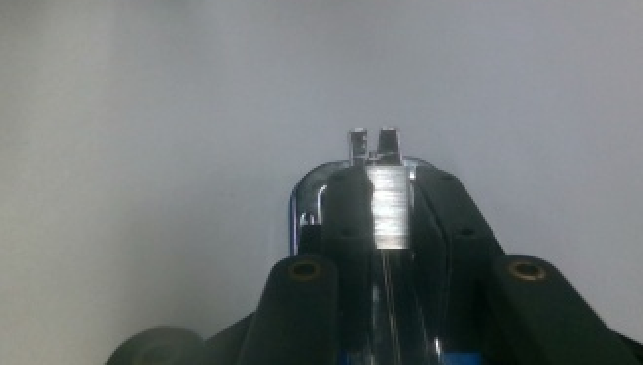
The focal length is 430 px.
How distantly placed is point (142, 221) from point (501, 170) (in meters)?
0.135

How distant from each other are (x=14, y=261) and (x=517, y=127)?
194 mm

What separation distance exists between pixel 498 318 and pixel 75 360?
0.135m

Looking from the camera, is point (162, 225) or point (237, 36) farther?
point (237, 36)

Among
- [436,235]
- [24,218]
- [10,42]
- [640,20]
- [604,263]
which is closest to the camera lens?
[436,235]

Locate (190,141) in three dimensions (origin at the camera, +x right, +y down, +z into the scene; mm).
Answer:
(-52, -17, 176)

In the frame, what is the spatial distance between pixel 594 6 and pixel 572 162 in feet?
0.301

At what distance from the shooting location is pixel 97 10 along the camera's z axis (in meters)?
0.216

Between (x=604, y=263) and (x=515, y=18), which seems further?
(x=515, y=18)

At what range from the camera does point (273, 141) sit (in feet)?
0.569

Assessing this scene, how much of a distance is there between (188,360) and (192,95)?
14.7 centimetres

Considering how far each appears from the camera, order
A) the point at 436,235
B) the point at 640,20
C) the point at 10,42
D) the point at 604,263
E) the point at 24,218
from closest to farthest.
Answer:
the point at 436,235
the point at 604,263
the point at 24,218
the point at 640,20
the point at 10,42

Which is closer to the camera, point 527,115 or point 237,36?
point 527,115

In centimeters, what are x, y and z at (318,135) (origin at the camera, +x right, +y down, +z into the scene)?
(-0.1, -1.9, 17.3)

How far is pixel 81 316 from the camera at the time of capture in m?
0.147

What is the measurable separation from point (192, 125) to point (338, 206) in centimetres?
11.2

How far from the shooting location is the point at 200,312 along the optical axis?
0.145m

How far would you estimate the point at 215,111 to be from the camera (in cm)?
18.2

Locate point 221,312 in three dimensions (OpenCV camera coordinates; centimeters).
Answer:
(-3.2, 4.3, 14.4)

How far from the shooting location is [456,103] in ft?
0.575

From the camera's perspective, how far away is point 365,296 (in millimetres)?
80

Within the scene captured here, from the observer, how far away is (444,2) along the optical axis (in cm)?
20.3

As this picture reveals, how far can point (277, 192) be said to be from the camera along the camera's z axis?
0.163 meters
